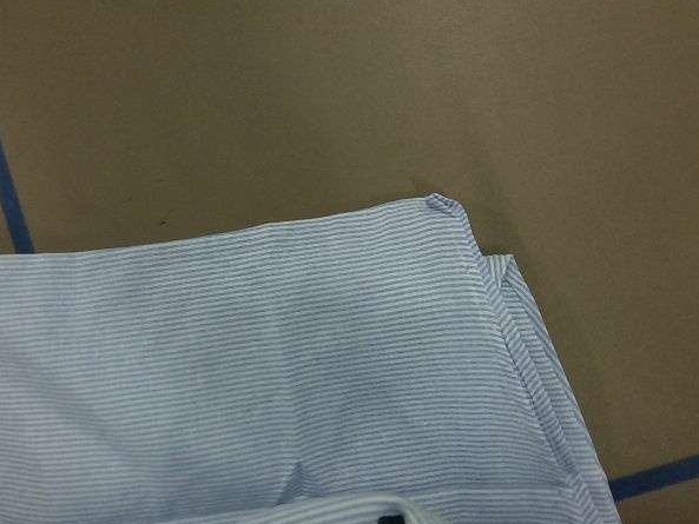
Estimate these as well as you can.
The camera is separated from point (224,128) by 10 inches.
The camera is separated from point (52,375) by 10 inches.
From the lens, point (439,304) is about 10 inches away.
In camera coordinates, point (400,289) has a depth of 10 inches.
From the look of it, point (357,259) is 10 inches from the camera.
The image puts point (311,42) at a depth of 10 inches.
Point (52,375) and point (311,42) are 8 inches apart.
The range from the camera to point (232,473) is 10 inches.
